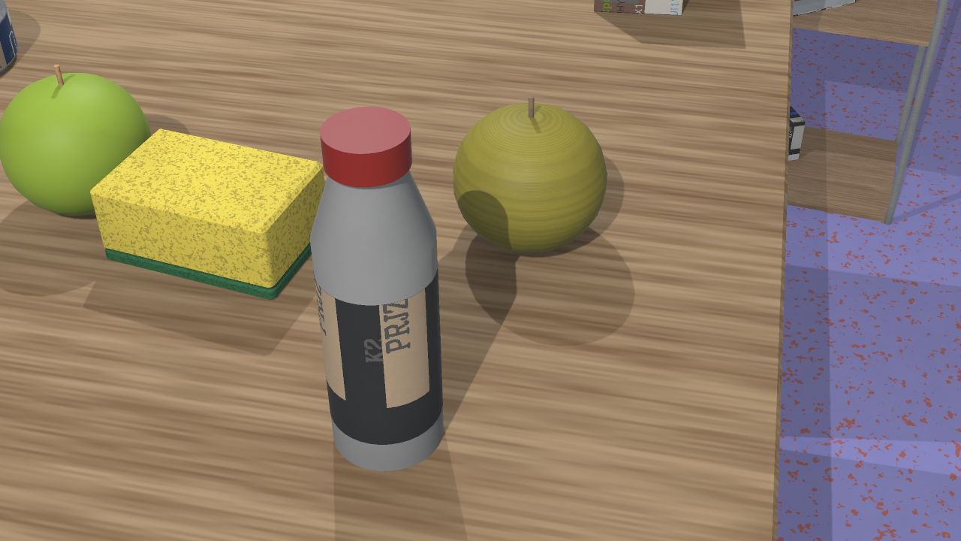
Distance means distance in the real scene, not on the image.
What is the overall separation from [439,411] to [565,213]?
0.396ft

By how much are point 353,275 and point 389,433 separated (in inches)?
3.01

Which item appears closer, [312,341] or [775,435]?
[775,435]

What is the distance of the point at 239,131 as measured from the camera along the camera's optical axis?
66.1cm

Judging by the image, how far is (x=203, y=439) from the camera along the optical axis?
47.5 centimetres

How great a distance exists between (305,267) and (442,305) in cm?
7.2

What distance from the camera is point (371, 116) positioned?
39.7 centimetres

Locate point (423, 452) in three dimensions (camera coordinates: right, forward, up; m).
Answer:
(-0.023, 0.462, -0.071)

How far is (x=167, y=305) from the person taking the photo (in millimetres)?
541

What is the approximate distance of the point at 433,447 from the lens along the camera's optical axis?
1.532ft

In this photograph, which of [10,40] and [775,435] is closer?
[775,435]

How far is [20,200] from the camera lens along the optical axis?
1.998 ft

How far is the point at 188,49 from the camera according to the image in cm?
73.8

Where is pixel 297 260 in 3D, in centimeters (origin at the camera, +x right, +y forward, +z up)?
(-8.7, 55.8, 0.5)

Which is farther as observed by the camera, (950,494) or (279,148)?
(950,494)

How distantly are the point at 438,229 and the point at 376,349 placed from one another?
17.3 centimetres

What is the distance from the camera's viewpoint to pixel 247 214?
52.7 cm

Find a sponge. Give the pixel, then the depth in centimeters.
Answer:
(210, 212), 52.8 centimeters
